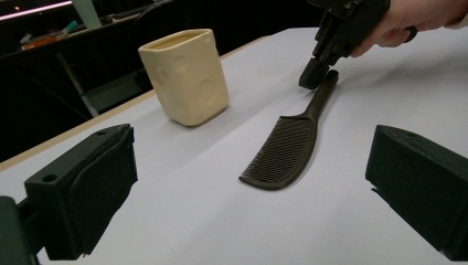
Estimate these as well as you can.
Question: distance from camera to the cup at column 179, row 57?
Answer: approximately 276 mm

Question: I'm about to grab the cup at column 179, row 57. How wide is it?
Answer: approximately 93 mm

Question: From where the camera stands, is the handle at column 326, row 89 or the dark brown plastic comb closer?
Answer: the dark brown plastic comb

